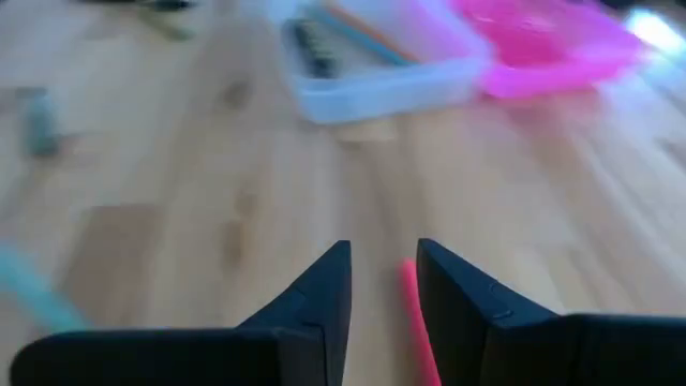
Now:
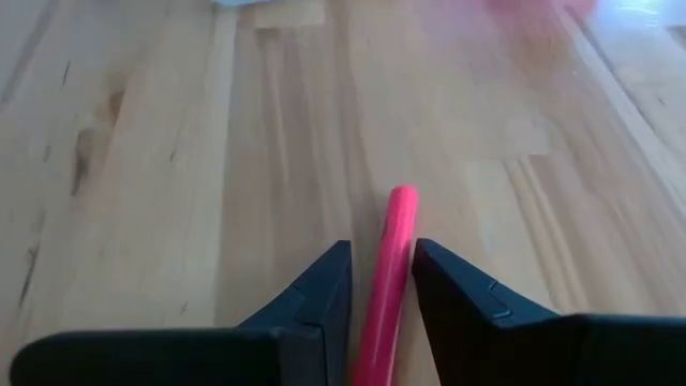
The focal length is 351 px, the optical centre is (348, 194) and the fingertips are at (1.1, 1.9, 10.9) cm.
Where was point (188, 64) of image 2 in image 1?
[298, 171]
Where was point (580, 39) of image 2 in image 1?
[591, 153]
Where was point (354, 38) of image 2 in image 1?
[417, 149]
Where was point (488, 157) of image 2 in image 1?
[530, 246]
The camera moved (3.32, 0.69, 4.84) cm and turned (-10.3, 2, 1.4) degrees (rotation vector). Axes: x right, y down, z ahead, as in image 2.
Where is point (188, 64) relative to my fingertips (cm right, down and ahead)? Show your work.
Same point in image 1: (298, 171)
Lens distortion: small
With the camera's turn undone = (298, 171) rotated by (10.3, -2, -1.4) degrees = (282, 107)
Disparity in x = 282 − 188 = 94 px
Pixels from centre = 282 − 348 = -66 px
Depth = (focal length × move right − pixels from centre × move ahead) ÷ disparity = (351 × 3.32 − (-66) × 4.84) ÷ 94 = (1165.32 − (-319.44)) ÷ 94 = 1484.76 ÷ 94 = 15.8 cm
Right of the camera = (x − centre x) × depth ÷ focal length = (188 − 348) × 15.8 ÷ 351 = -7.2 cm
Down from the camera = (y − centre y) × depth ÷ focal length = (64 − 194) × 15.8 ÷ 351 = -5.9 cm
From the fingertips = (right, down, depth) − fingertips = (-7.2, -5.9, 15.8) − (1.1, 1.9, 10.9) = (-8.3, -7.8, 4.9) cm
Is that point where the fingertips would close? no
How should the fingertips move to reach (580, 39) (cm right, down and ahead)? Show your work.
Same point in image 1: (591, 153)
Lens distortion: small
With the camera's turn undone = (591, 153) rotated by (10.3, -2, -1.4) degrees = (580, 83)
Disparity in y = 83 − 39 = 44 px
Pixels from centre = 83 − 194 = -111 px
Depth = (focal length × move down − pixels from centre × move ahead) ÷ disparity = (351 × 0.69 − (-111) × 4.84) ÷ 44 = (242.19 − (-537.24)) ÷ 44 = 779.43 ÷ 44 = 17.7 cm
Right of the camera ≈ 11.9 cm
Down from the camera ≈ -8.0 cm
From the fingertips = (right, down, depth) − fingertips = (11.9, -8.0, 17.7) − (1.1, 1.9, 10.9) = (10.8, -9.9, 6.8) cm
Is that point where the fingertips would close? no
